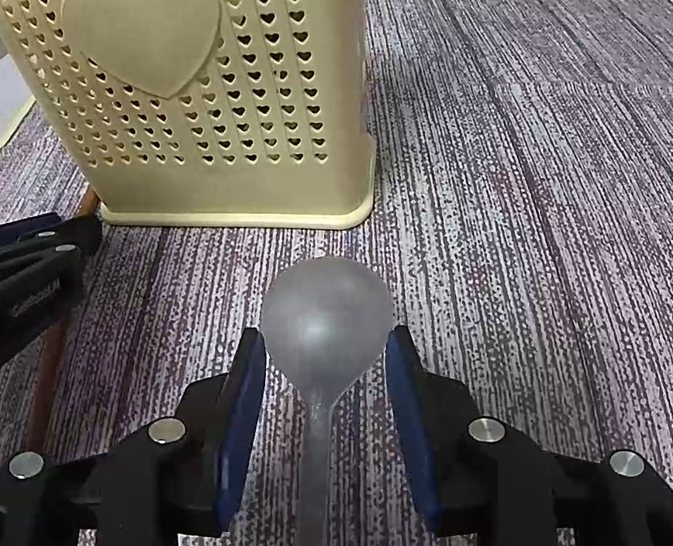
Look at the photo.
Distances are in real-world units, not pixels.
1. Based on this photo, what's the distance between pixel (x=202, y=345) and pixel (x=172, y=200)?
2.7 inches.
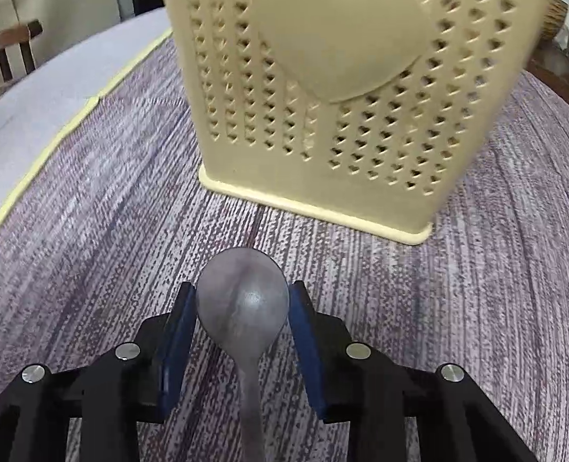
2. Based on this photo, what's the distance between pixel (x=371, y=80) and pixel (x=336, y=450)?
5.4 inches.
